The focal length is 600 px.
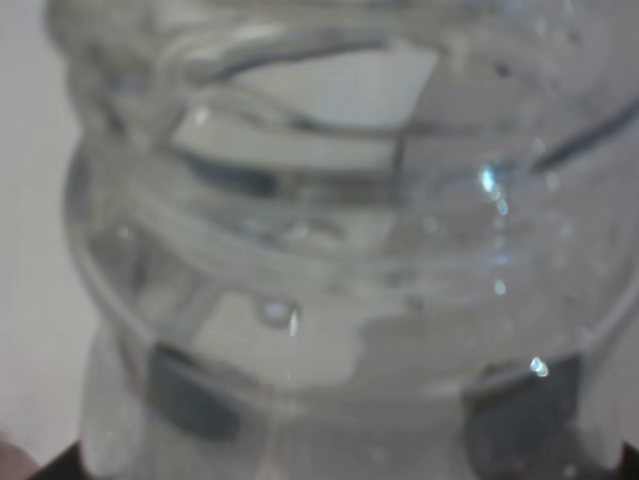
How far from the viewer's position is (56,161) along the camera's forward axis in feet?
0.794

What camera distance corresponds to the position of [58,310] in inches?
11.91

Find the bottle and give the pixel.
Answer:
[319, 200]

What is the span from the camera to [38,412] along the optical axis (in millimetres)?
336

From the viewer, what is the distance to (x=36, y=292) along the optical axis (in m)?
0.280

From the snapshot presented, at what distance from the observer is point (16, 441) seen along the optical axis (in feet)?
1.082

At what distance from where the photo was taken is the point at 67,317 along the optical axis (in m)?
0.313

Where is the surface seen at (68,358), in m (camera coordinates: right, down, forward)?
(-0.138, 0.063, 0.336)

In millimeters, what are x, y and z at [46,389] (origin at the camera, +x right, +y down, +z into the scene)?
(-148, 79, 332)

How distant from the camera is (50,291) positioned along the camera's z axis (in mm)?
289

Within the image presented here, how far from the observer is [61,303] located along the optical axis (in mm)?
302
